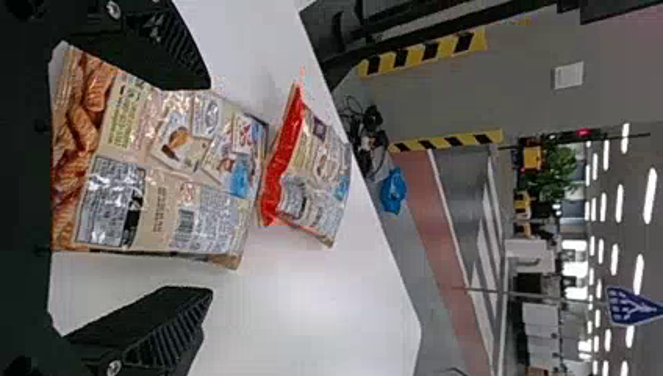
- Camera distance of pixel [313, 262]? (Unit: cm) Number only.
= 61.0
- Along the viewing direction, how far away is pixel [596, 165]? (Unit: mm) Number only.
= 8622
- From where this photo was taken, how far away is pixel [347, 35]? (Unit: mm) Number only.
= 2099
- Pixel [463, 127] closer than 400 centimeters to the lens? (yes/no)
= Yes.
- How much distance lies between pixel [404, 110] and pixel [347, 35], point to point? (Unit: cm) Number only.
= 60.5
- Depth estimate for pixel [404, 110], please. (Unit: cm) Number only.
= 229.2
